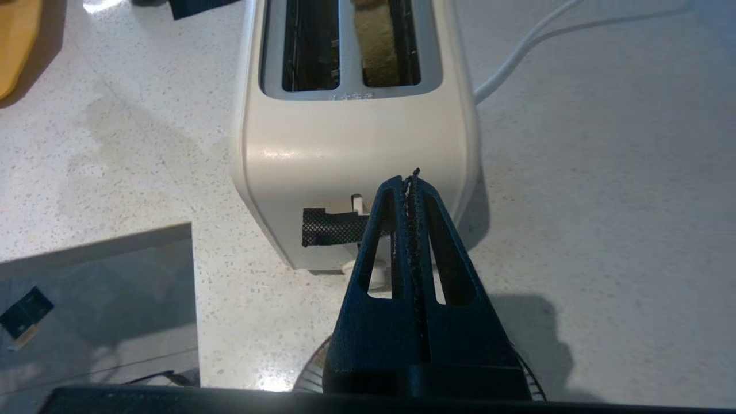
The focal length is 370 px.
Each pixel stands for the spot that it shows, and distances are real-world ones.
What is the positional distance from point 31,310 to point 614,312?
55.57 inches

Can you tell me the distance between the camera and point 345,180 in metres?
0.169

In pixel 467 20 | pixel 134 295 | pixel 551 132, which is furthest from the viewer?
pixel 134 295

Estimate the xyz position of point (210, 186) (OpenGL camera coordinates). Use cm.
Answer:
(-14.8, 1.9, -34.3)

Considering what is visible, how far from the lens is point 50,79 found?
38.8 centimetres

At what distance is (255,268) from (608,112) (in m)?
0.380

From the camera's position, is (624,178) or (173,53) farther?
(173,53)

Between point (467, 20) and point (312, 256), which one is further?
point (467, 20)

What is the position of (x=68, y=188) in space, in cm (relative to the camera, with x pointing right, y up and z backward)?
(-28.0, 1.7, -34.2)

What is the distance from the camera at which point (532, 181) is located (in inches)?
13.77

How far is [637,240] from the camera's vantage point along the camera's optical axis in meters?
0.324

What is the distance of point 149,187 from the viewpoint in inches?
13.48

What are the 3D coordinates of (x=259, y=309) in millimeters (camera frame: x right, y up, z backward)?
(-90, -83, -299)

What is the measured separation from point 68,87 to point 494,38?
46.0 cm

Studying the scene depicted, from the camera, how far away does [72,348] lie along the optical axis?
1.022 metres

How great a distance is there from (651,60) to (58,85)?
638mm

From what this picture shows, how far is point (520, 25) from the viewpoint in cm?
42.4

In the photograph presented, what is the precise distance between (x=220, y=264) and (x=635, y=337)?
341 millimetres

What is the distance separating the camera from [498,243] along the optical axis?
1.061 feet

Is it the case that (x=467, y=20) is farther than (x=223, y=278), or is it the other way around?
(x=467, y=20)

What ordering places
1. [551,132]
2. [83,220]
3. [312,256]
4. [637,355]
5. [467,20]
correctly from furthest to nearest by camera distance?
1. [467,20]
2. [551,132]
3. [83,220]
4. [637,355]
5. [312,256]

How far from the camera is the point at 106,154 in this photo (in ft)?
1.168

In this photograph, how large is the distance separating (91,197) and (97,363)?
37.05 inches
